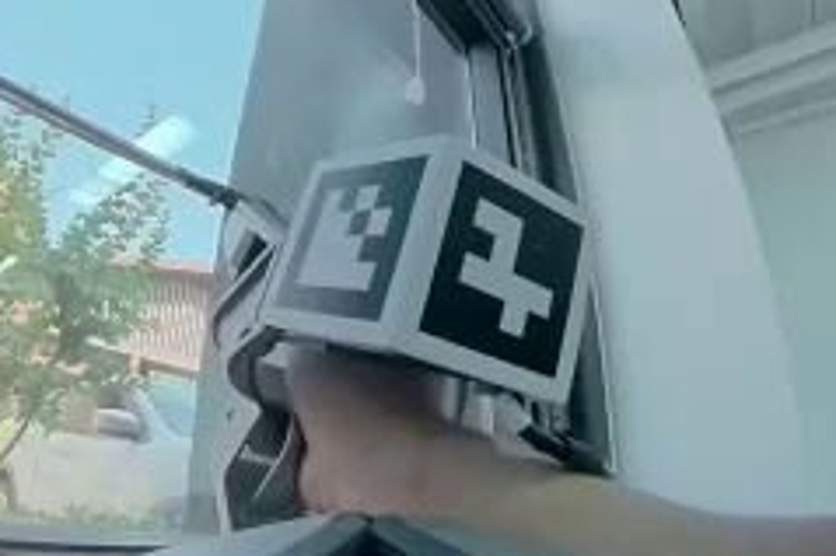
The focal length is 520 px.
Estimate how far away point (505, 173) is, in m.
0.151
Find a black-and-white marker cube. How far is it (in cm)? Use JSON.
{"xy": [438, 257], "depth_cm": 13.9}
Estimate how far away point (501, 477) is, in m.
0.154
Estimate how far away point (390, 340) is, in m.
0.131
